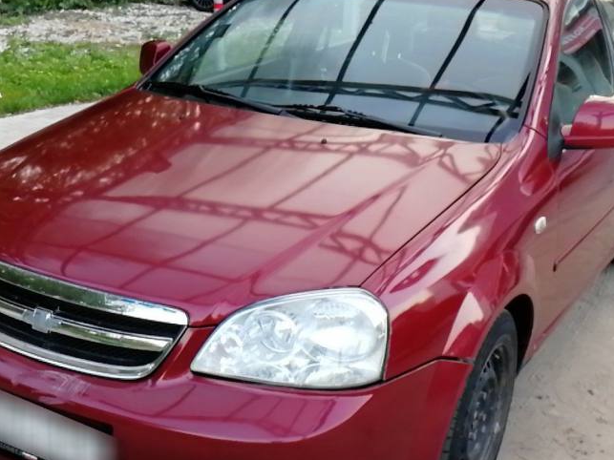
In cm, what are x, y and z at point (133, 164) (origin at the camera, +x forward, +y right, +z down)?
(302, -55, -21)

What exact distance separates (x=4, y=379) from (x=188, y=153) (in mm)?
978

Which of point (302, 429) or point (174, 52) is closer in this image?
point (302, 429)

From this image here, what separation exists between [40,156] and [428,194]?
1.30 metres

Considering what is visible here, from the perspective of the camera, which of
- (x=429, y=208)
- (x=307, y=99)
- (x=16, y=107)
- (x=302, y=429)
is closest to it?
(x=302, y=429)

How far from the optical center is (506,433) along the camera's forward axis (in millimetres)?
3512

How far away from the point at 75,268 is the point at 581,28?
95.0 inches

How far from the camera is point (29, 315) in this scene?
8.24 ft

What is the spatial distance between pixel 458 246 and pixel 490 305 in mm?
194

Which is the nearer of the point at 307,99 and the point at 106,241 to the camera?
the point at 106,241

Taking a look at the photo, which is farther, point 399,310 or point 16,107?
point 16,107

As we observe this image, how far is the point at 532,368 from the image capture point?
159 inches

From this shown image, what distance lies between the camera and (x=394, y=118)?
3.31 meters

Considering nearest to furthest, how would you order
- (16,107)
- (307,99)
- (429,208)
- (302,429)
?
(302,429), (429,208), (307,99), (16,107)

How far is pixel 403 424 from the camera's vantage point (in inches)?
95.5

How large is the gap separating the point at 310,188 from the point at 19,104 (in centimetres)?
524

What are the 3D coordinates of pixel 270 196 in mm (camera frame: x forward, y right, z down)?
(2793, -106, -99)

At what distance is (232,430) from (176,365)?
22cm

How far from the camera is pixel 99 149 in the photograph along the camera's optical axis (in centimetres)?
318

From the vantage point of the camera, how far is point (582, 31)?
391 centimetres

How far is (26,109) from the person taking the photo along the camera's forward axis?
7487 millimetres

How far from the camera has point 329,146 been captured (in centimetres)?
313

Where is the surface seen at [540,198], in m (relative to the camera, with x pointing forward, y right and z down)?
(3.14, 0.77, -0.10)
